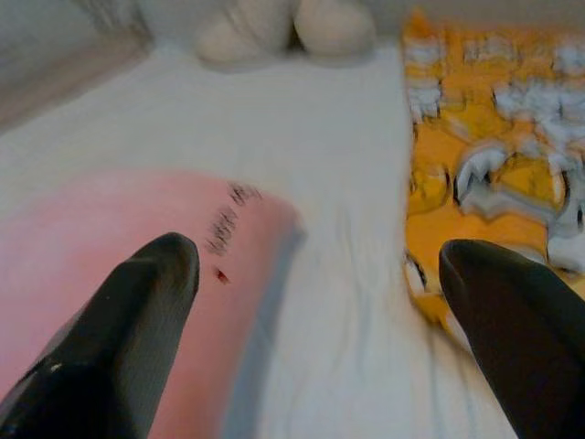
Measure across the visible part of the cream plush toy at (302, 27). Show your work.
Physical size ≈ 44.4 cm
Endpoints: (198, 35), (373, 22)
Apparent size = √((373 - 198)² + (35 - 22)²) = 175 px
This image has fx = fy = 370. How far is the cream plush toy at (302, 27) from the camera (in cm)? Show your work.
Distance = focal length × physical size / apparent size = 370 × 44.4 / 175 = 93.9 cm
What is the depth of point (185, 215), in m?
0.294
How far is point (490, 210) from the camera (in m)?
0.407
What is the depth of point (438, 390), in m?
0.277
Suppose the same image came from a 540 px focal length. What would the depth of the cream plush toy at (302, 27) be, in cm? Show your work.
Distance = focal length × physical size / apparent size = 540 × 44.4 / 175 = 137.0 cm
